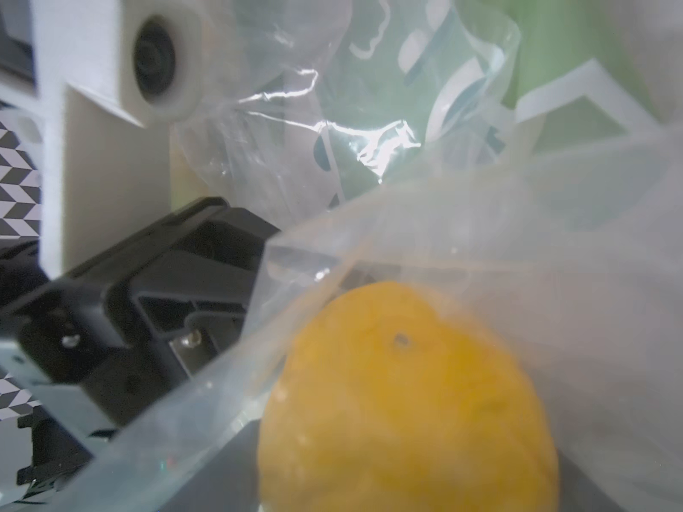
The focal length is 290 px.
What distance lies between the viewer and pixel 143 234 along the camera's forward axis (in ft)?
0.35

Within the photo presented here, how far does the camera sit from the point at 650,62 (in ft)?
0.21

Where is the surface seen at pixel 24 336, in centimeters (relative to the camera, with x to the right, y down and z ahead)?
(-9.1, 2.2, 8.8)

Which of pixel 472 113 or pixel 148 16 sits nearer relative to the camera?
pixel 148 16

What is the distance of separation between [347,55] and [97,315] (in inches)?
5.20

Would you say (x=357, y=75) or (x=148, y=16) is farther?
(x=357, y=75)

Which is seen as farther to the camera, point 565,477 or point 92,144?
point 92,144

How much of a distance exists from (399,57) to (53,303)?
141 millimetres

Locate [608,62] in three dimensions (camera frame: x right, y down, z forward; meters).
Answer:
(0.066, -0.045, 0.068)

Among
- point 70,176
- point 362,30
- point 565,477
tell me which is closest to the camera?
point 565,477

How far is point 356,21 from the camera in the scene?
0.12 m

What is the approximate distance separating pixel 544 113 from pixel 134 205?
134 millimetres

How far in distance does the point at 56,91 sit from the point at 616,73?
13.5cm

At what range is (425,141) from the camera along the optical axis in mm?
108

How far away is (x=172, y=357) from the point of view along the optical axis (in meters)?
0.11

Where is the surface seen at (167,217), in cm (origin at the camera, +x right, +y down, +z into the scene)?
(-6.9, -1.4, 12.0)

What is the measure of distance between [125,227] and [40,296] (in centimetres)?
2.9

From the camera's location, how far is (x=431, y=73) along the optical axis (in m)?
0.10

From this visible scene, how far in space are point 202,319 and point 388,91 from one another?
0.11 m

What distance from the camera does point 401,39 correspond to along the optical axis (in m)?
0.11

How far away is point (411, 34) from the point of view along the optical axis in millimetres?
108

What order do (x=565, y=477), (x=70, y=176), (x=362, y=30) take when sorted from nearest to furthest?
(x=565, y=477)
(x=70, y=176)
(x=362, y=30)

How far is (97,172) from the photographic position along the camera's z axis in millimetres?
89
